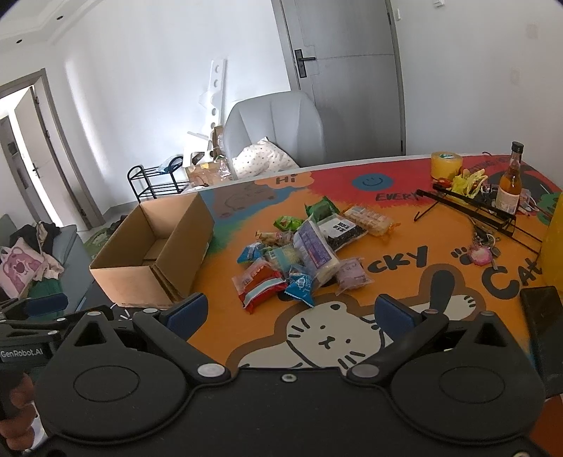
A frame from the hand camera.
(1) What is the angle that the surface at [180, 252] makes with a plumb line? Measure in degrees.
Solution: 5
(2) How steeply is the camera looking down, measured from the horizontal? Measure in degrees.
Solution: 35
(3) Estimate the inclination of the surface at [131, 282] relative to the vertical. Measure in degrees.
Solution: 3
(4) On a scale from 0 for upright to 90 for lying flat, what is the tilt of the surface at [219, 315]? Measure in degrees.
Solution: 90
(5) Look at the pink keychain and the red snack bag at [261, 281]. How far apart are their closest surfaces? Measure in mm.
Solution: 288
